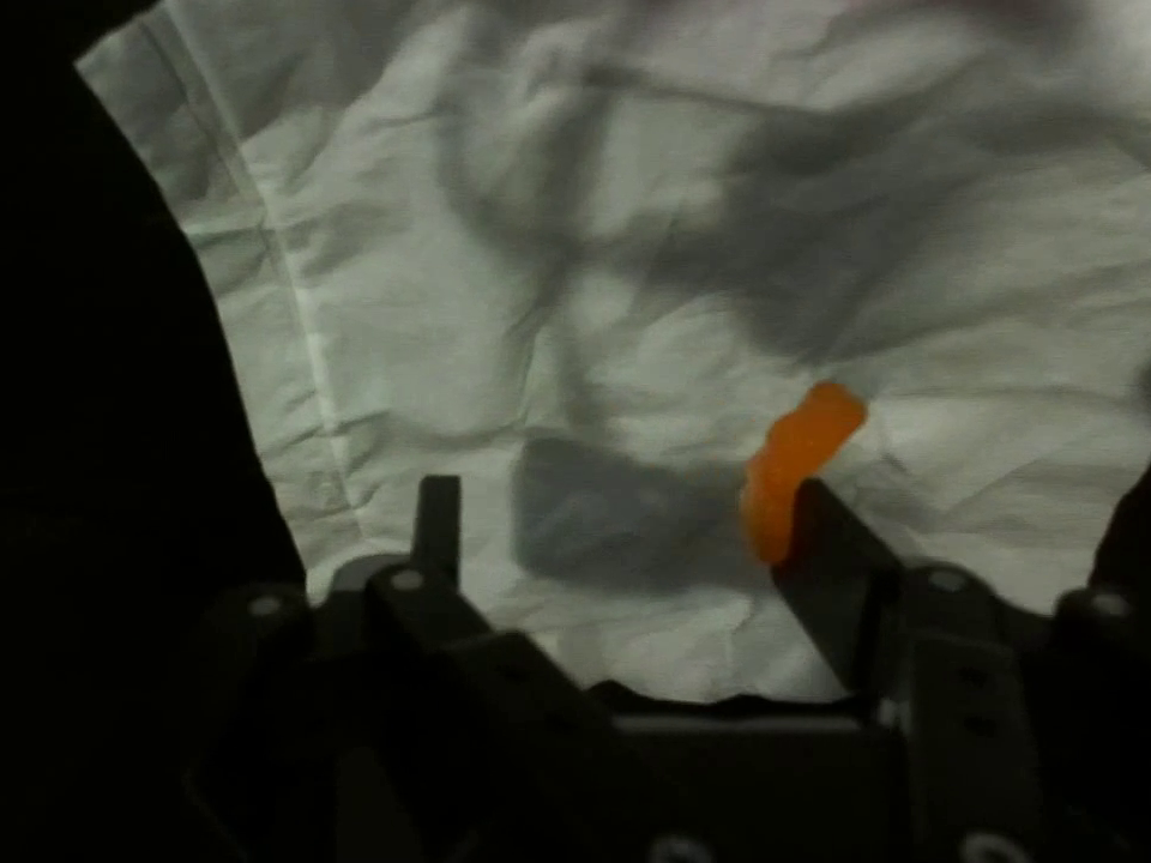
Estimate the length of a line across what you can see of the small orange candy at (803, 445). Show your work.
Physical span ≈ 4.0 cm
Edge pixels: (749, 541), (838, 385)
Span in pixels = √((838 − 749)² + (541 − 385)²) = 180 px
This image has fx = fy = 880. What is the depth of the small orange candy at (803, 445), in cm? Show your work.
Distance from the camera = focal length × physical span ÷ span in pixels = 880 × 4.0 ÷ 180 = 19.6 cm
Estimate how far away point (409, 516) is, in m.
0.221
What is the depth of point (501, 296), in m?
0.186
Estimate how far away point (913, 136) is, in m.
0.162
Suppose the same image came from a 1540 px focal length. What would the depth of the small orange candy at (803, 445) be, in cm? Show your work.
Distance from the camera = focal length × physical span ÷ span in pixels = 1540 × 4.0 ÷ 180 = 34.2 cm
